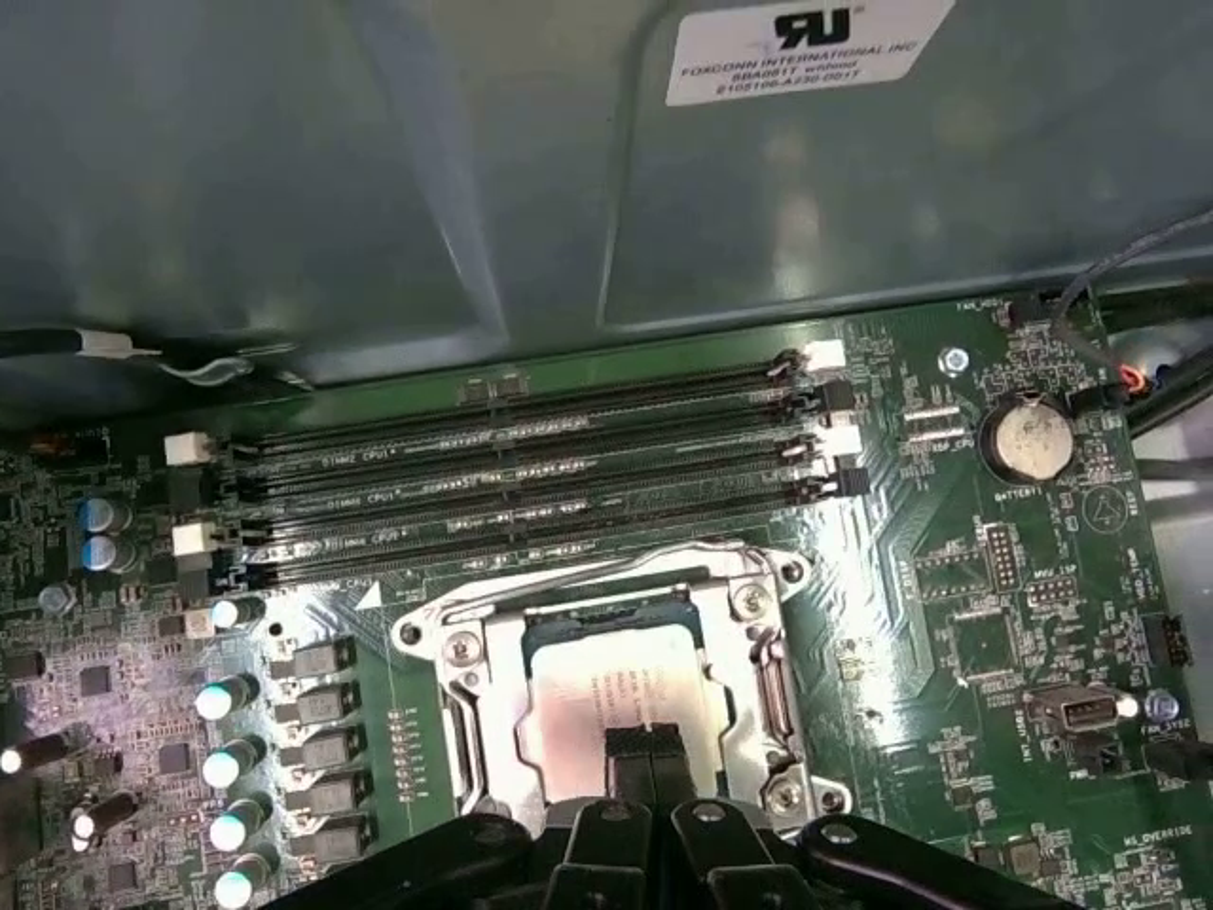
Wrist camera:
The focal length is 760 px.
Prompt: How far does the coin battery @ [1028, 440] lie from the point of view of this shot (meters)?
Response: about 0.19 m

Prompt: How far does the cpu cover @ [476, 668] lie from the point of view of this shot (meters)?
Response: about 0.18 m

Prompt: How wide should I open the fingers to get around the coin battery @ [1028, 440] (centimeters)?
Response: about 2 cm

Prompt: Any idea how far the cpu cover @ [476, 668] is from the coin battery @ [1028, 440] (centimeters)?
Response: about 15 cm

